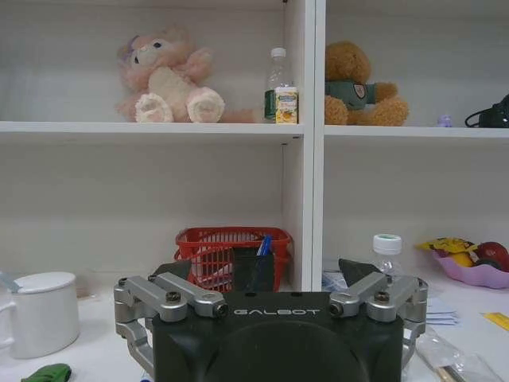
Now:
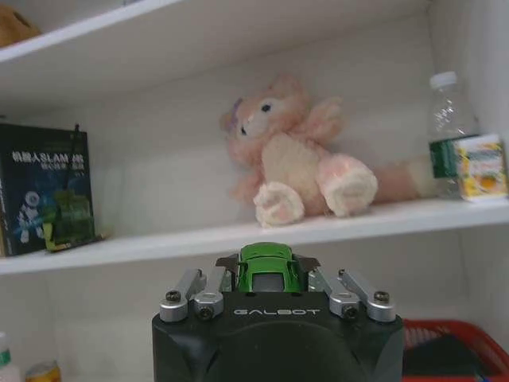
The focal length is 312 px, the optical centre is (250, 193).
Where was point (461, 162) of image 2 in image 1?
[276, 102]
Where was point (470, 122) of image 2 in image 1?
[288, 82]
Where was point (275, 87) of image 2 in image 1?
[167, 33]
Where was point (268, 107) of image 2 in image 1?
[159, 45]
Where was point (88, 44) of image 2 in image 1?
out of view
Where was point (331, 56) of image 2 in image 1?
[215, 24]
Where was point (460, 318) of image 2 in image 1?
[275, 228]
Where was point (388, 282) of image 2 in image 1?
[232, 199]
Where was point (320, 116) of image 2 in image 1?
[196, 59]
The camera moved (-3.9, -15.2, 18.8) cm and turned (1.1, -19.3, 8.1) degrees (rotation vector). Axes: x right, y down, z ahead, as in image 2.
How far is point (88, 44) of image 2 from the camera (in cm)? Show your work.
Match in image 1: out of view, so can't triangulate
Depth ≈ 47.7 cm
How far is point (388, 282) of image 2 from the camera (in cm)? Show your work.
Match in image 1: (232, 199)
Lens distortion: small
Corrected for the turn = (232, 199) rotated by (-1.1, 19.3, -8.1) degrees = (341, 200)
Parallax in y = 200 - 282 = -82 px
Pixels from centre = 200 - 193 = 7 px
Depth = (focal length × move down - pixels from centre × move ahead) / parallax = (312 × (-15.2) - 7 × 18.8) / (-82) = (-4742.4 - 131.6) / (-82) = -4874 / (-82) = 59.4 cm
